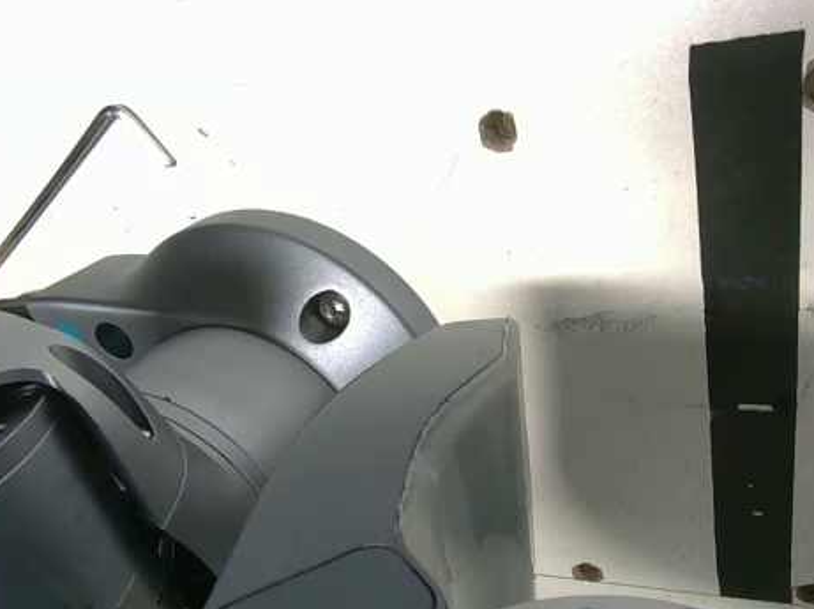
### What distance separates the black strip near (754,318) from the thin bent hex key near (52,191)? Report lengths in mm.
194 millimetres.

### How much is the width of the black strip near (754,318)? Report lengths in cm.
2.0 centimetres.

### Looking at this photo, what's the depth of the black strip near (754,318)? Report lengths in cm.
15.3 centimetres.

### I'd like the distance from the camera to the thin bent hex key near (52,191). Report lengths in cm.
19.5 centimetres.

